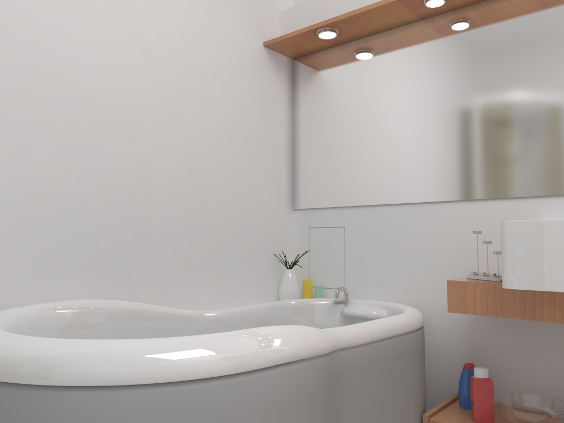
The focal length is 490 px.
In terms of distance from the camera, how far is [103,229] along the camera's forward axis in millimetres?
1911

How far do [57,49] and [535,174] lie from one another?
1.93 metres

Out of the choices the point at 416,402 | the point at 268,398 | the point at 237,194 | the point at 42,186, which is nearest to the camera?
the point at 268,398

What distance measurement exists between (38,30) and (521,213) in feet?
6.59

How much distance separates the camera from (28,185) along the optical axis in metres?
1.70

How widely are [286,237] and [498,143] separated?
3.96ft

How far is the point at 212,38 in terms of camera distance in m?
2.39

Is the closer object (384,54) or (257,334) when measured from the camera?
(257,334)

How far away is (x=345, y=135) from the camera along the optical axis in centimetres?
262

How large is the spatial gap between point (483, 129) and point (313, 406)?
150 cm

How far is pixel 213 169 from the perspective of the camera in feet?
7.76

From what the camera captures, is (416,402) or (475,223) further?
(475,223)

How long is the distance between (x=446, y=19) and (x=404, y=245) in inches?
42.8

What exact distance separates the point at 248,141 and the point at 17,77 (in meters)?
1.14

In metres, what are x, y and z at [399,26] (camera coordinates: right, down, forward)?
(0.59, -0.92, 2.43)

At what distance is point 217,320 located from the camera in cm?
200

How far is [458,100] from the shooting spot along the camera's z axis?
2.23 meters

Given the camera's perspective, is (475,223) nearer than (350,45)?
Yes

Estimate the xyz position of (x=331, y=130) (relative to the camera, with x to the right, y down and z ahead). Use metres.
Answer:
(0.27, -0.44, 2.68)

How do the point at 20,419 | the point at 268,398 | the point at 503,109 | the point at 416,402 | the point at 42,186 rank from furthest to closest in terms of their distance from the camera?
the point at 503,109
the point at 416,402
the point at 42,186
the point at 268,398
the point at 20,419

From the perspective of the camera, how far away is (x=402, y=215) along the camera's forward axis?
2.40 m

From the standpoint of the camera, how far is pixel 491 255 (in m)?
2.12

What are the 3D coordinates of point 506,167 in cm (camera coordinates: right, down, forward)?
(96, -19, 209)
